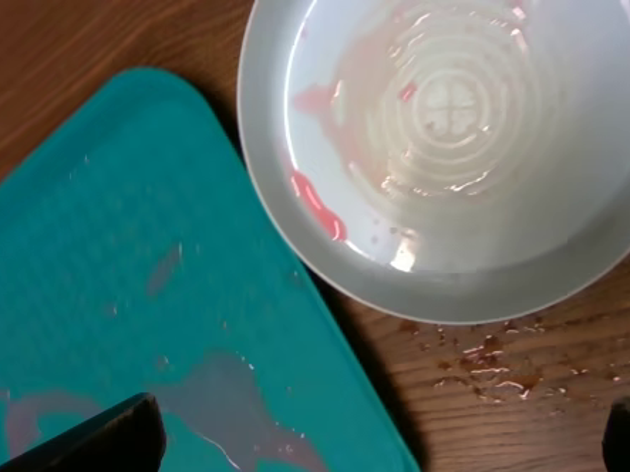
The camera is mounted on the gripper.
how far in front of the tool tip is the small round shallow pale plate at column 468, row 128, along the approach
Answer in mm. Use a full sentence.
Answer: The axial distance from the jaws to the small round shallow pale plate at column 468, row 128 is 137 mm.
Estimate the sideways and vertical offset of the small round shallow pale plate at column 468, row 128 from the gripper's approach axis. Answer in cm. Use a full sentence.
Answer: To center the small round shallow pale plate at column 468, row 128 on the tool axis, the gripper moves 3.8 cm to the right and 3.7 cm up.
